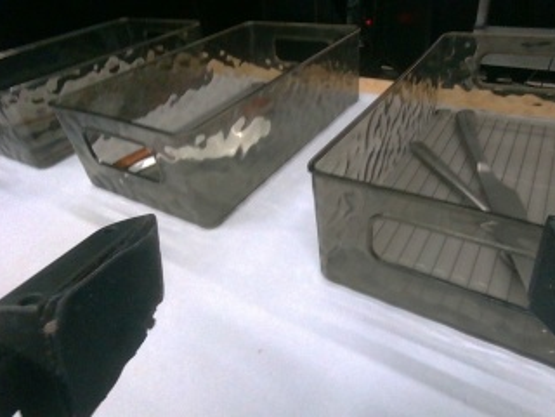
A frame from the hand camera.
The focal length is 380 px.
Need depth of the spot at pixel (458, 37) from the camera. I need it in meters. 0.33 meters
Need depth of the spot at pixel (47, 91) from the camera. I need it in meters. 0.37 meters
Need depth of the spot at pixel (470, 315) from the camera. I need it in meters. 0.17 meters
